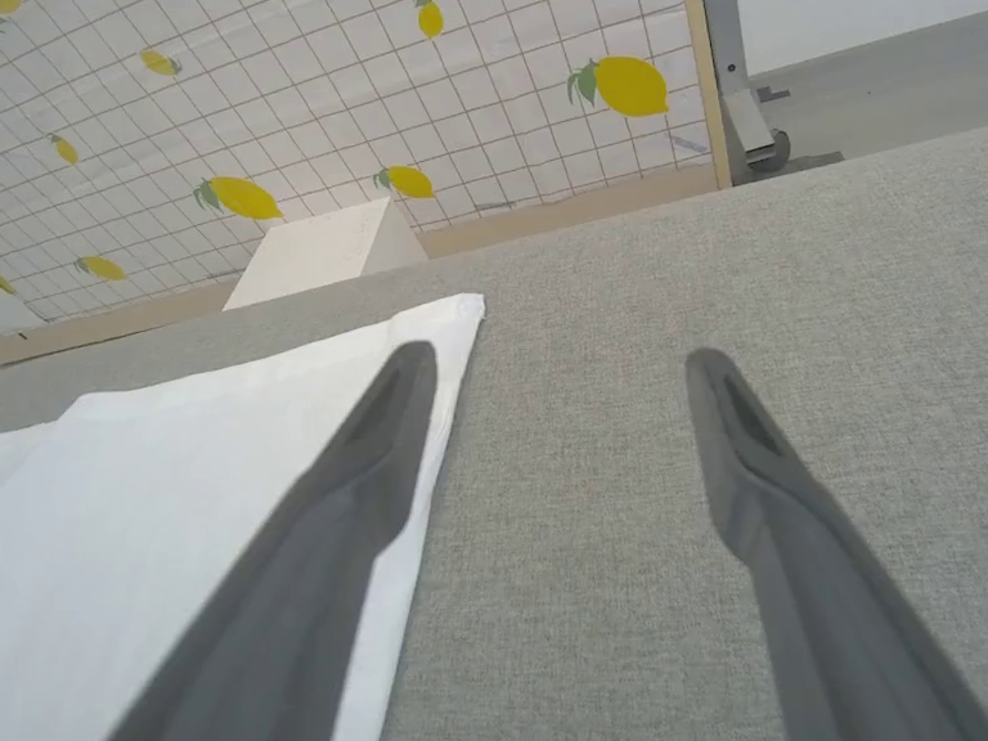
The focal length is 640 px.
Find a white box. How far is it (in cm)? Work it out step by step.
Pixel: (320, 247)
Opposite edges: (246, 269), (411, 227)
Apparent span = sqrt((411 - 246)**2 + (269 - 227)**2) = 170 px
Physical span ~ 24.0 cm
Distance = focal length * physical span / apparent span = 640 * 24.0 / 170 = 90.4 cm
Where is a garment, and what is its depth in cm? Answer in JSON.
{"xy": [100, 538], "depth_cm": 29.0}
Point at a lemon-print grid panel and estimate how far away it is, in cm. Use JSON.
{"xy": [293, 61], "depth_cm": 76.7}
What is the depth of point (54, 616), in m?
0.266
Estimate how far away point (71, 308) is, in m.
1.129
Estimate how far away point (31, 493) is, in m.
0.332
